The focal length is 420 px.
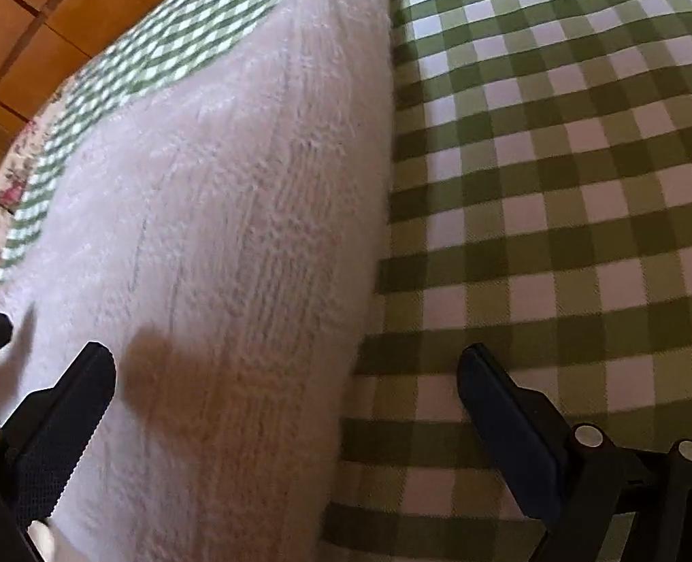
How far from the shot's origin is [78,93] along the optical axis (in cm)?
49.8

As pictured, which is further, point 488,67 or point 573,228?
point 488,67

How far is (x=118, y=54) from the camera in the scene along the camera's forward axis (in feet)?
1.501

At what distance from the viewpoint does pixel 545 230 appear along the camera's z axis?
12.8 centimetres

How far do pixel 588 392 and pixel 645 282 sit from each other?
38 mm

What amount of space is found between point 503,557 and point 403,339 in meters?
0.081

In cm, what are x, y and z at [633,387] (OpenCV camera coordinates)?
(8.5, 3.3, 10.0)

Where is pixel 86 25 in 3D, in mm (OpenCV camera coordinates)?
(-442, -439, 525)

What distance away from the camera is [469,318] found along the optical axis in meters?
0.132

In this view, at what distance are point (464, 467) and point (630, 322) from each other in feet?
0.216

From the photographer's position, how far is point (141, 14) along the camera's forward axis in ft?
1.690

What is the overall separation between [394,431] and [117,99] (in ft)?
1.558

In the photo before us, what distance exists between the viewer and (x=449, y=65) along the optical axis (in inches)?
6.62

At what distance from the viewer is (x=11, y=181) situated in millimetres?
491

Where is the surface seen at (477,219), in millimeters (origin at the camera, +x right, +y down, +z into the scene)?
(46, -20, 141)

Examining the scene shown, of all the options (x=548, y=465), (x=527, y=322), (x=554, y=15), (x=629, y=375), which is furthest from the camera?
(x=554, y=15)

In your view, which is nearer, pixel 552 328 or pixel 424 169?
pixel 552 328

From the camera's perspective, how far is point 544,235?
0.128 metres

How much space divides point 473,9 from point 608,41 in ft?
0.239

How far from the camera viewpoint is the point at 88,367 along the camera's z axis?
9.5 centimetres

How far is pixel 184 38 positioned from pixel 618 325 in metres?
0.442

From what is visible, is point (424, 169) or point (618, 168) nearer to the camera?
point (618, 168)

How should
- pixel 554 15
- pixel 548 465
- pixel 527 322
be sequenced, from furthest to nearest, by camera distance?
pixel 554 15 > pixel 527 322 > pixel 548 465
